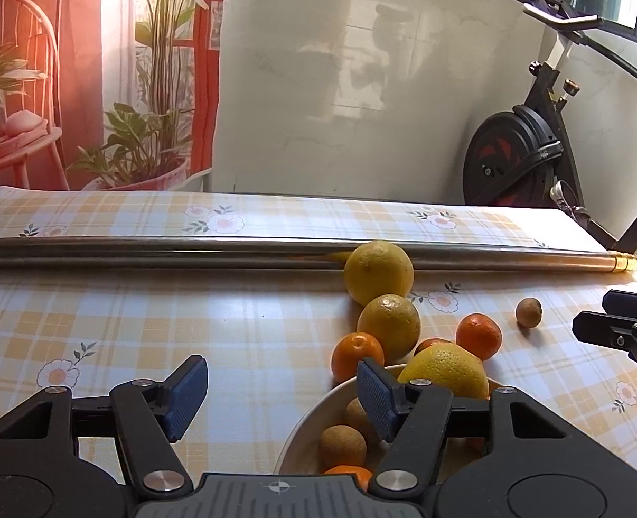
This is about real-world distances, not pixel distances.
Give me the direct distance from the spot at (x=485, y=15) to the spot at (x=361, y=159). 799 millimetres
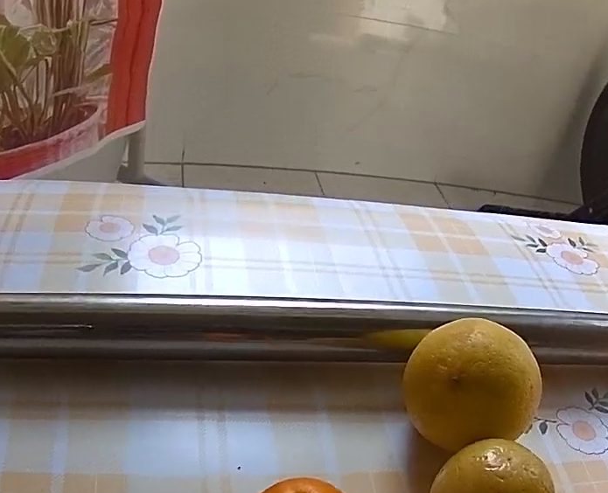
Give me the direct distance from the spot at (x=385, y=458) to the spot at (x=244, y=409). 61 millimetres
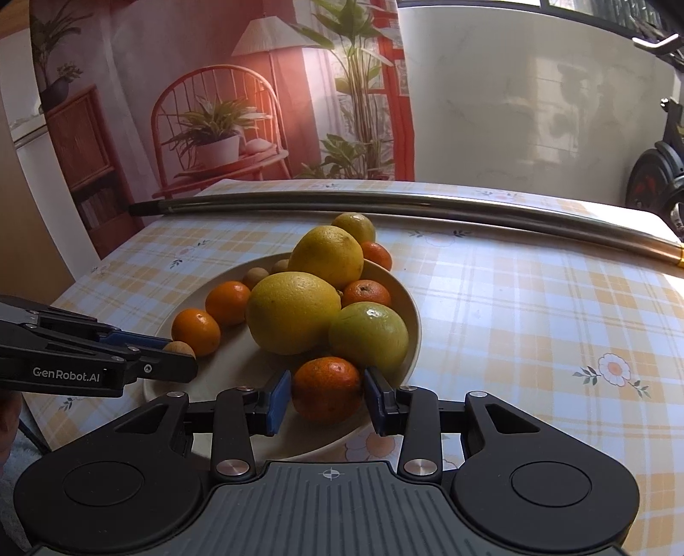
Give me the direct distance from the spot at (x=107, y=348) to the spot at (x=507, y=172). 1490 millimetres
